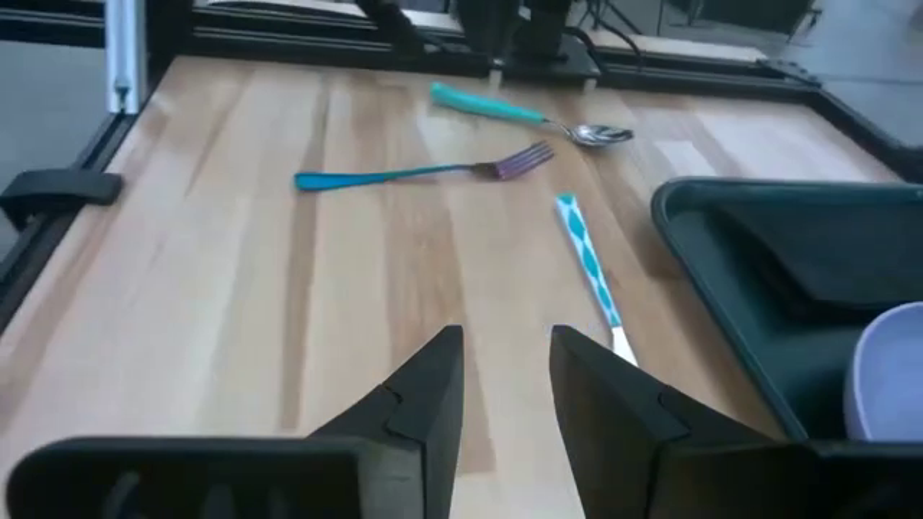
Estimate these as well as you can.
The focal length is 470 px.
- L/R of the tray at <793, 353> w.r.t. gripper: right
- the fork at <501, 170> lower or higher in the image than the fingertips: higher
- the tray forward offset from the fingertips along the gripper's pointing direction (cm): 15.3
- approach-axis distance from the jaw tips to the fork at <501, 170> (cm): 28.4
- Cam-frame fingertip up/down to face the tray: down
